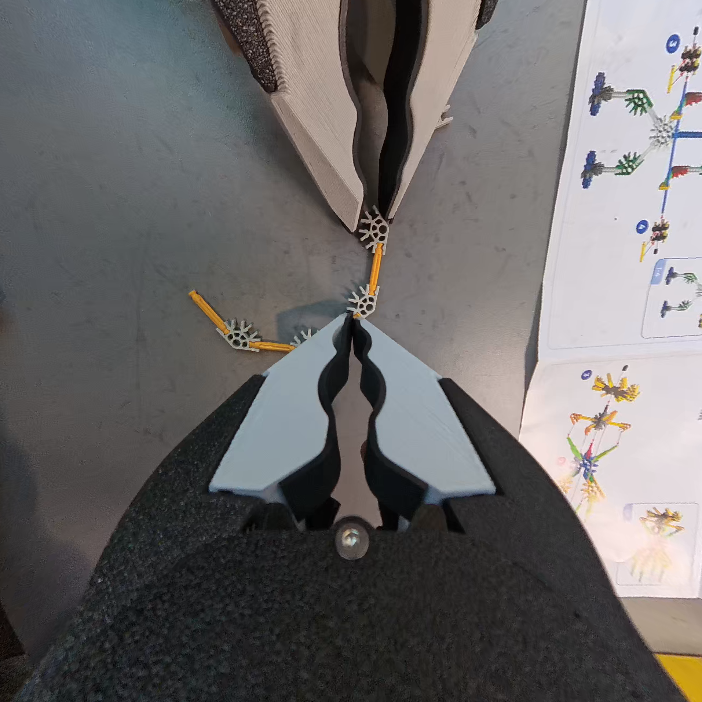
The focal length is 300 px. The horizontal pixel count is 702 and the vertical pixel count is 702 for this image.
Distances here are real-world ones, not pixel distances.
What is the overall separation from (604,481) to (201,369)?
0.271m

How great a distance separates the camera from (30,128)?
0.120 m

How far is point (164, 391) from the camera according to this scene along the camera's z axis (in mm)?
156

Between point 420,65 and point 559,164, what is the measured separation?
0.101 meters

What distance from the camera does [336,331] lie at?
0.399 feet

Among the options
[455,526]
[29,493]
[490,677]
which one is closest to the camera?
[490,677]

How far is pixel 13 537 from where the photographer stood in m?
0.170

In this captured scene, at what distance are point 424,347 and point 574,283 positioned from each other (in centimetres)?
9.0

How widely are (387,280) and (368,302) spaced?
0.015 metres

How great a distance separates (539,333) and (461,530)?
147mm

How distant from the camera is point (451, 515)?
6.0cm

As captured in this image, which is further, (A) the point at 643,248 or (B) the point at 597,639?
(A) the point at 643,248

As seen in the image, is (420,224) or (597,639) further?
(420,224)

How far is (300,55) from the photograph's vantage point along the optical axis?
0.247 ft

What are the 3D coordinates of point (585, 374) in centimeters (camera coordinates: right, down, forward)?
(14.2, 1.4, 18.0)

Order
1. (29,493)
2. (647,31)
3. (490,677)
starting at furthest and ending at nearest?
1. (29,493)
2. (647,31)
3. (490,677)

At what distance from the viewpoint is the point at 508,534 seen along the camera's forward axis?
0.186 ft

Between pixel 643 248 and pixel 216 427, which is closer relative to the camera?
pixel 216 427

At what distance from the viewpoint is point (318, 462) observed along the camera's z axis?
0.228 feet

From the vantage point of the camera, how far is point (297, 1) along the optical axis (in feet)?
0.222

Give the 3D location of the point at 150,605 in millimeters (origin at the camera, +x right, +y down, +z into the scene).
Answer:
(-30, 38, 44)

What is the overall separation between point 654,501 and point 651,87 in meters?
0.253

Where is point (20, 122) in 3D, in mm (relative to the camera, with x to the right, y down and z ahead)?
(-134, -92, 119)
